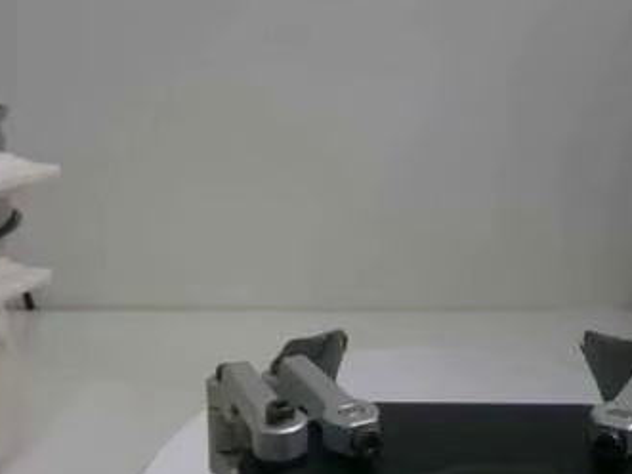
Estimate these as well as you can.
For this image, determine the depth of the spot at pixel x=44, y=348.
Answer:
roughly 24.4 in
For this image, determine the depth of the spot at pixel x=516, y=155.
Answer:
roughly 24.4 in
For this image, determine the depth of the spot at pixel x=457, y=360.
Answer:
roughly 21.8 in
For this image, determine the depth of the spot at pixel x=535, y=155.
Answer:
roughly 24.3 in
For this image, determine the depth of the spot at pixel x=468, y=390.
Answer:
roughly 19.6 in
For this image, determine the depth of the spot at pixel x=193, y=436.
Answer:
roughly 16.6 in
